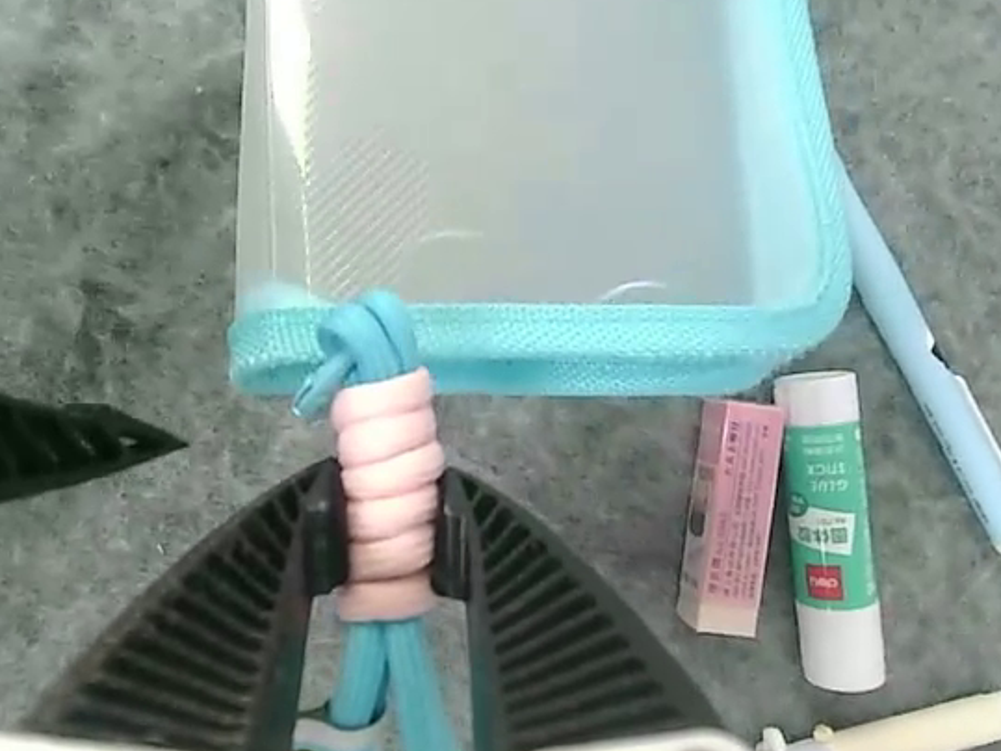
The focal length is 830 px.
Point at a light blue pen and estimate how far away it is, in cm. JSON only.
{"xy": [933, 378], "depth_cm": 22.3}
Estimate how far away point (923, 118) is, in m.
0.234
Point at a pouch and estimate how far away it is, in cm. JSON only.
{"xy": [522, 119], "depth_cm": 21.7}
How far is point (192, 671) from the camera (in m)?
0.086
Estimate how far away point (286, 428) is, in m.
0.212
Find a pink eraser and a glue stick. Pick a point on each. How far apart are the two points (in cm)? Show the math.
Pink eraser: pixel (730, 515), depth ≈ 21.1 cm
Glue stick: pixel (831, 527), depth ≈ 21.3 cm
Difference in the image plane ≈ 2.6 cm
Depth difference = 21.3 - 21.1 = 0.2 cm
Straight-line distance = sqrt(difference in the image plane^2 + depth difference^2) = sqrt(2.6^2 + 0.2^2) = 2.6 cm
